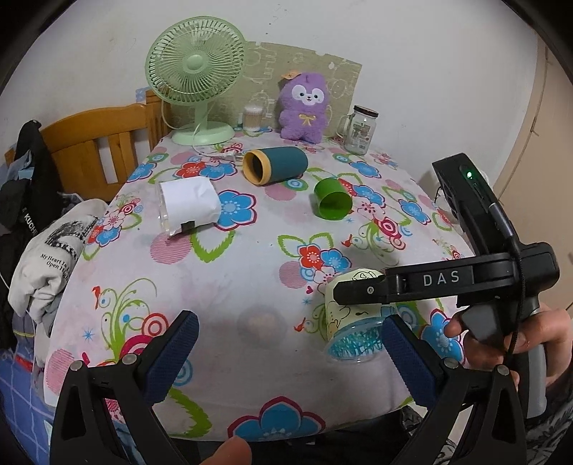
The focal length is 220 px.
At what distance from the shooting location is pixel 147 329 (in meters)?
0.172

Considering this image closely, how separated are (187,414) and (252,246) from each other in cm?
20.2

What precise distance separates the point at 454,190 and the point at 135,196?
41.8 centimetres

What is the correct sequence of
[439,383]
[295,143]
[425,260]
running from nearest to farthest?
[439,383] → [425,260] → [295,143]

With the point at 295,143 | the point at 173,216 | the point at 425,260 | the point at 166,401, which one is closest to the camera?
the point at 166,401

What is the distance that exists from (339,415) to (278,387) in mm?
61

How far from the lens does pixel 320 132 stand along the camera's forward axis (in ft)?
1.826

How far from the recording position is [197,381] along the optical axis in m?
0.152

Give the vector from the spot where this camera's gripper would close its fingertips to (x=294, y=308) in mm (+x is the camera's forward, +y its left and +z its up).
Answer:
(90, -6, -26)

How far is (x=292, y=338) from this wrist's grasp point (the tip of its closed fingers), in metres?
0.083

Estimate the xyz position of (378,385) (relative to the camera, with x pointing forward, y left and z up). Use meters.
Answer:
(0.171, -0.087, -0.132)

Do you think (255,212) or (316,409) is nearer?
(316,409)

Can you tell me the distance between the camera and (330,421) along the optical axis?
0.145 meters

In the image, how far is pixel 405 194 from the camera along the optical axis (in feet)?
1.516

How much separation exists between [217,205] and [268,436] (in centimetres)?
24.6

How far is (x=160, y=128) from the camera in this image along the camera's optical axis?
50.1 centimetres

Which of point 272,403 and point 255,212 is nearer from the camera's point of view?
point 272,403

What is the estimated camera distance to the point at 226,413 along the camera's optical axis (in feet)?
0.454

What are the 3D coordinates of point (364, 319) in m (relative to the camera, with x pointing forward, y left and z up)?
(0.148, -0.056, -0.051)

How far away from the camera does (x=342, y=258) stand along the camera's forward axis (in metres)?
0.279

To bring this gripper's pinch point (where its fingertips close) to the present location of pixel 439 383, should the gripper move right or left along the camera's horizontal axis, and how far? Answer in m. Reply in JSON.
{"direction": "right", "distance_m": 0.055}

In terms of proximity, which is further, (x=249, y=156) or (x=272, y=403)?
(x=249, y=156)

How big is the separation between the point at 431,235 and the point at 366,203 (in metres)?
0.146

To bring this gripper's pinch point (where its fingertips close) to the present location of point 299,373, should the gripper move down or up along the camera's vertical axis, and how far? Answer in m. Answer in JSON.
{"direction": "down", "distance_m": 0.076}

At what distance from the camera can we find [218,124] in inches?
21.02

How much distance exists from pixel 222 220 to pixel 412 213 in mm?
368

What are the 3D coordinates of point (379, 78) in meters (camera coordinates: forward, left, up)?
(0.509, -0.296, 0.560)
